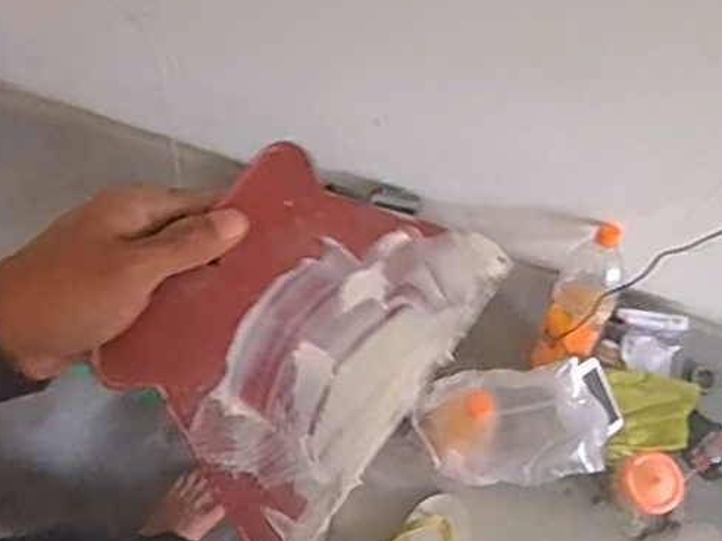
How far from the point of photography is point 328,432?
1.172 feet

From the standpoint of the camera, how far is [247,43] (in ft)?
3.391

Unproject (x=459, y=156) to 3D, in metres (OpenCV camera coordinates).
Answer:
(0.128, -0.148, 1.119)

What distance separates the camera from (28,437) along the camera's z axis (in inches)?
50.17

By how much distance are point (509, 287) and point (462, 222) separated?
13.2cm

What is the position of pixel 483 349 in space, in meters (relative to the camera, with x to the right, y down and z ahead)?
(0.188, 0.121, 1.321)

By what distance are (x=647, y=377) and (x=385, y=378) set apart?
38.19 inches

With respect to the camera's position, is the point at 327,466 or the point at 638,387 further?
the point at 638,387

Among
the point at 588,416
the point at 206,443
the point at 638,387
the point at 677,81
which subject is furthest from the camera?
the point at 638,387

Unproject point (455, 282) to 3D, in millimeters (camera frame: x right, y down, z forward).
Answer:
(42, 6, 387)

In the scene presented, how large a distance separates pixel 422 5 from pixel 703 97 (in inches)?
12.03

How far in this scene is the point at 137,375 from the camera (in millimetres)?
351

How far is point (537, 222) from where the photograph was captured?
3.870 ft

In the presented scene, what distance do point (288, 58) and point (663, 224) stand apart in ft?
1.629

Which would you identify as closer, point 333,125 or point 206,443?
point 206,443

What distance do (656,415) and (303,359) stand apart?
1.004m

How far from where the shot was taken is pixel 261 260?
0.377 m

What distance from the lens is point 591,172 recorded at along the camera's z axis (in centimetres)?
104.8

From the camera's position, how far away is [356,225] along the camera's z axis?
0.392 m

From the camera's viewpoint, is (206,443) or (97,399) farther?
(97,399)

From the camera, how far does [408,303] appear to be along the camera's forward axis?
382mm

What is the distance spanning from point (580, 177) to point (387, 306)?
29.20 inches

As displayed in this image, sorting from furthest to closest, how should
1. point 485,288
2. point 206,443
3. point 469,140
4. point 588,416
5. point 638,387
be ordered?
point 638,387 > point 469,140 > point 588,416 > point 485,288 > point 206,443
